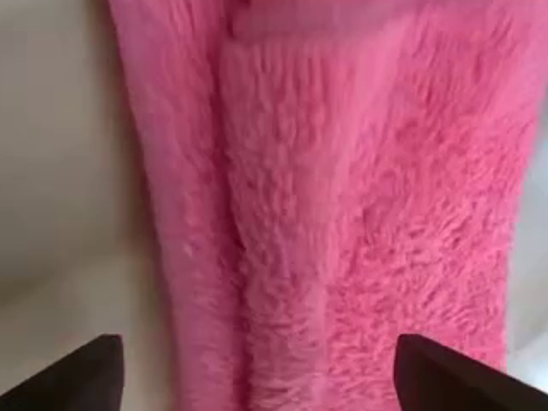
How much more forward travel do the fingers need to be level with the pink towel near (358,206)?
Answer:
1.0 in.
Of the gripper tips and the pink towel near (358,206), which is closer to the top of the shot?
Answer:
The pink towel near (358,206).
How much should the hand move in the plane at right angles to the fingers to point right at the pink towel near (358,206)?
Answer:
Right 0.8 in, up 0.9 in.
